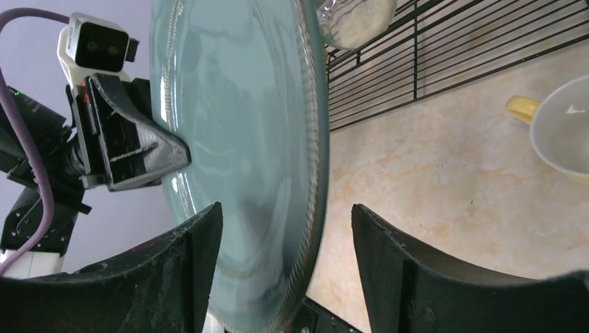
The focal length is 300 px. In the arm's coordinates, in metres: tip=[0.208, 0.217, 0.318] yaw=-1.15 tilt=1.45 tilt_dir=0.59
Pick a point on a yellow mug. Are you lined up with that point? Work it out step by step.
Yellow mug: pixel (555, 116)
Where the gripper would land if lowered vertically: (286, 209)
Offset right in the picture ≈ 0.085 m
Offset up in the picture ≈ 0.106 m
Picture right, in the arm's axes = (cos(yaw), sin(yaw)) = (cos(-1.15), sin(-1.15)) = (0.408, -0.913)
Picture up, in the arm's axes = (-sin(yaw), cos(yaw)) = (0.913, 0.408)
Move = offset right × picture right + offset up × picture up = 0.085 × (0.408, -0.913) + 0.106 × (0.913, 0.408) = (0.131, -0.034) m
Goal = tip + move = (0.208, 0.217) + (0.131, -0.034) = (0.339, 0.183) m
Length of the move = √(0.131² + (-0.034)²) = 0.135 m
Lined up (within 0.02 m)? 0.135 ≥ 0.02, so no
